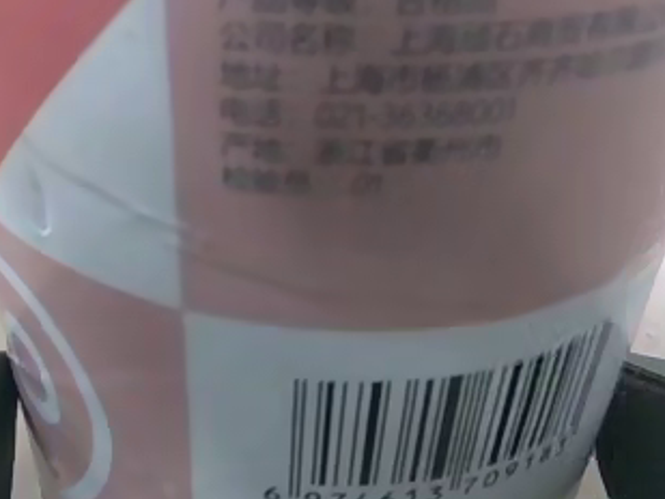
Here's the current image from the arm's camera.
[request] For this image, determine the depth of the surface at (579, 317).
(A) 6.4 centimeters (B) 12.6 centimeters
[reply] (A)
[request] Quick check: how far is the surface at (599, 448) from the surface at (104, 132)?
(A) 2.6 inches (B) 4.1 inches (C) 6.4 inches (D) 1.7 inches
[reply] (A)
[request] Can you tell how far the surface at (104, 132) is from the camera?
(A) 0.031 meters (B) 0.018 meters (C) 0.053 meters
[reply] (C)
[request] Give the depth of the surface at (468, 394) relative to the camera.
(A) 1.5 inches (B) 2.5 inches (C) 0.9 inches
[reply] (B)
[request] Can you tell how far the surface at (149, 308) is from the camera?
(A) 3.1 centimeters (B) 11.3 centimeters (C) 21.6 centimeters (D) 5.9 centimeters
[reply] (D)
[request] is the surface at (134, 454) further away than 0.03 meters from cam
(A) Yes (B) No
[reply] (A)
